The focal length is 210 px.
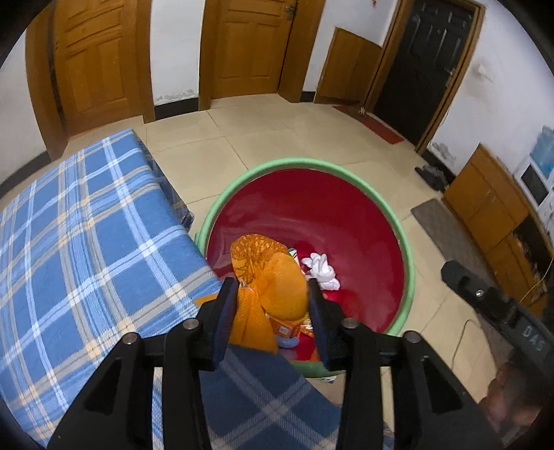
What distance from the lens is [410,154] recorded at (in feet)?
5.52

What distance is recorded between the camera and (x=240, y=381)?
4.22 inches

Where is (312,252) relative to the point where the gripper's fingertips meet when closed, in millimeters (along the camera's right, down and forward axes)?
(77, 12, 294)

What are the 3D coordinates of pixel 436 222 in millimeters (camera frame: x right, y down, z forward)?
(1087, -43, 1124)

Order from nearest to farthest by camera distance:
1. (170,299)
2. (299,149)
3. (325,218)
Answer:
(170,299) < (325,218) < (299,149)

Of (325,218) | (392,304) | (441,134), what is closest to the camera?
(392,304)

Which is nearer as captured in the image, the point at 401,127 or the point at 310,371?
the point at 310,371

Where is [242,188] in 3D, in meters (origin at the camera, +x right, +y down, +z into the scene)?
(-0.038, -0.048, 0.249)

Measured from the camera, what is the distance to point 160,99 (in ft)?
3.88

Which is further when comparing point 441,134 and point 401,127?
point 401,127

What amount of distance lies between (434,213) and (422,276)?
59.5 centimetres

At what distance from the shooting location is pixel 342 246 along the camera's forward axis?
35.4 cm

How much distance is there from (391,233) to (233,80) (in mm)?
1937

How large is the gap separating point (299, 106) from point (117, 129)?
63.29 inches

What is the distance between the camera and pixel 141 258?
144 mm

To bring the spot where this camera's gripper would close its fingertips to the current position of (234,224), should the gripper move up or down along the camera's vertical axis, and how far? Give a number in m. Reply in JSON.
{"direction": "up", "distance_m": 0.041}

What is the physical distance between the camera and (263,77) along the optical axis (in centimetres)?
166.9

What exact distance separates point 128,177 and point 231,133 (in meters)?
1.24

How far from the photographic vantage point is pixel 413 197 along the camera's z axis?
1.23 m

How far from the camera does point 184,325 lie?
72 millimetres

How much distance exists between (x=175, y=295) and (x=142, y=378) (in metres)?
0.09

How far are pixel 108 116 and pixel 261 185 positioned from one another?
185.0 centimetres

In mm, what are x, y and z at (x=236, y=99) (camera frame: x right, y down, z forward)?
(-341, -1166, 1647)

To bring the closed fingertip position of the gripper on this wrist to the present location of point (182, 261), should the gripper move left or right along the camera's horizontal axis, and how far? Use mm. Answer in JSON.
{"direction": "left", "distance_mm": 69}

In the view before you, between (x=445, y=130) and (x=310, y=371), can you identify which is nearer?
(x=310, y=371)

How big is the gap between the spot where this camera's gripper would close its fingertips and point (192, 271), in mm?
63

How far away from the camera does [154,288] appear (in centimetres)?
13.3
